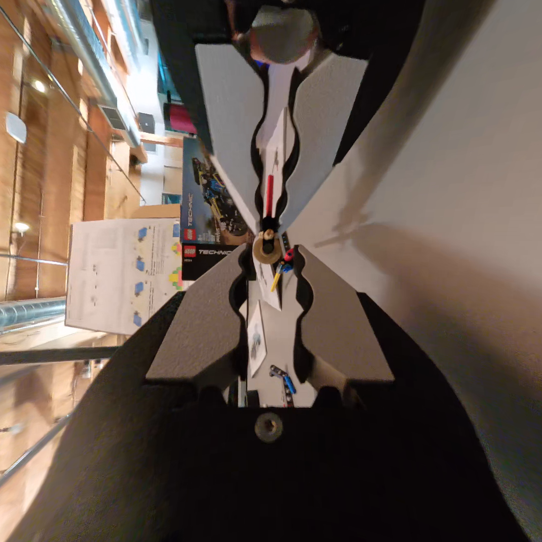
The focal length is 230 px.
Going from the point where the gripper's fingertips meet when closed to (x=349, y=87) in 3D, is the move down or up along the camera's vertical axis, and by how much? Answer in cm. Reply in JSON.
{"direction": "up", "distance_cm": 6.0}

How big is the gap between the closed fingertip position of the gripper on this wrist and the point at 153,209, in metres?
0.51

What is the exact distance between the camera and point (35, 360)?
2.509 ft

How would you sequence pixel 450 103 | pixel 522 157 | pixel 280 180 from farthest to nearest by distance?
pixel 280 180 → pixel 450 103 → pixel 522 157

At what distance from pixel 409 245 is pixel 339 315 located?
5.4 centimetres

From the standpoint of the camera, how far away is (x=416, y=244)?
0.10 m

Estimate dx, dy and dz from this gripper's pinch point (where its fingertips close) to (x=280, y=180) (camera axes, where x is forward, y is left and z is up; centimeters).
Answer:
(15.0, -1.3, 10.6)

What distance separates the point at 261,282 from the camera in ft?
1.21

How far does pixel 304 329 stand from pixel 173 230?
0.53 m

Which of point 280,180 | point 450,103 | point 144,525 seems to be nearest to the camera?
point 144,525

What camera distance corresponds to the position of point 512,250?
0.07 metres

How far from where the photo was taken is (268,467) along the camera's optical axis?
4.4cm

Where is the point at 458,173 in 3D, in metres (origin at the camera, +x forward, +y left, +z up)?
(0.087, -0.071, 0.037)

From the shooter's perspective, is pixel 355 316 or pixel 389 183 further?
pixel 389 183

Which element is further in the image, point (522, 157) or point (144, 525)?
point (522, 157)

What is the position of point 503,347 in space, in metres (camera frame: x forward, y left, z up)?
(0.072, -0.074, -0.024)

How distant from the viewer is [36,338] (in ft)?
9.25

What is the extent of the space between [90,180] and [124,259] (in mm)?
5967

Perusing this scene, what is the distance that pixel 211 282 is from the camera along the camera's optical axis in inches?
3.95

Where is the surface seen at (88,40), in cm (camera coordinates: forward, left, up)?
(333.6, 268.1, 337.7)

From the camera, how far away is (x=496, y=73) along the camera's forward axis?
0.07m

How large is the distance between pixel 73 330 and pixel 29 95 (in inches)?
141.57

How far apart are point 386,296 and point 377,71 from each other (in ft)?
0.33

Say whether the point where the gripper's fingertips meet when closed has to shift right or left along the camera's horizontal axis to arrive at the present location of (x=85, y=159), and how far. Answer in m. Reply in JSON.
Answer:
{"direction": "left", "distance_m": 4.016}

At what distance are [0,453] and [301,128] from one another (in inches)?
206.56

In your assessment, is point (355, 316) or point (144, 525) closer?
point (144, 525)

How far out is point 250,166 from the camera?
11.6cm
